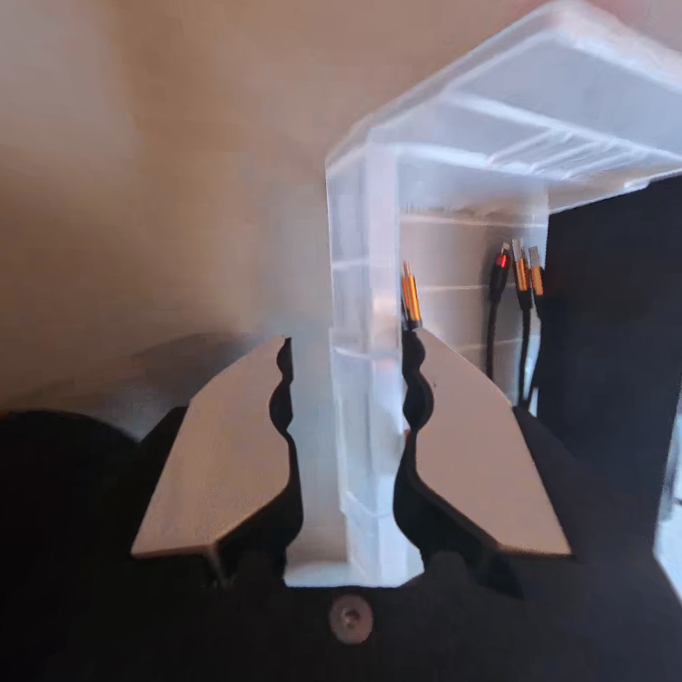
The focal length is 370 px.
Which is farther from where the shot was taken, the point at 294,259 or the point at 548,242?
the point at 548,242

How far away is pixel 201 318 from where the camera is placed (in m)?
0.148

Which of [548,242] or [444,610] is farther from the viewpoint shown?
[548,242]

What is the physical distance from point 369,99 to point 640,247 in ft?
0.472

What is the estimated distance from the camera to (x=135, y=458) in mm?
78

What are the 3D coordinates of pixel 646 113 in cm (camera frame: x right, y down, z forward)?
(9.4, -7.0, 11.5)

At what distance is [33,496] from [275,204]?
13.2 cm

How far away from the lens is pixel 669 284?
0.532 ft

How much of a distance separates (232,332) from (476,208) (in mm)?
141

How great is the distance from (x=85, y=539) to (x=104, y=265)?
9.7 cm

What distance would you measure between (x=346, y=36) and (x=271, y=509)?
0.605 ft

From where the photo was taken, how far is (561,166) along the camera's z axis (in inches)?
5.91

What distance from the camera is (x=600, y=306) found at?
189 millimetres

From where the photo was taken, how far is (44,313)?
126 mm

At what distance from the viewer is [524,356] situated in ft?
0.744

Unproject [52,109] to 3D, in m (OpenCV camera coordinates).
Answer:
(-0.090, -0.072, 0.122)

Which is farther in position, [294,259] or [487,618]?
[294,259]

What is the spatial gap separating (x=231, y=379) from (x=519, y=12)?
0.243 metres

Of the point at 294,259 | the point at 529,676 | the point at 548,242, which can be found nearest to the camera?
the point at 529,676

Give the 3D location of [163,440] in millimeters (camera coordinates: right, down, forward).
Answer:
(-40, 23, 82)

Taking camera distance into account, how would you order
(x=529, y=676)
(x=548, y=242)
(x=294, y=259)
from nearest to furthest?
(x=529, y=676) → (x=294, y=259) → (x=548, y=242)

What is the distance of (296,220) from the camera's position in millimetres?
161

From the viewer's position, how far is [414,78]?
7.00 inches
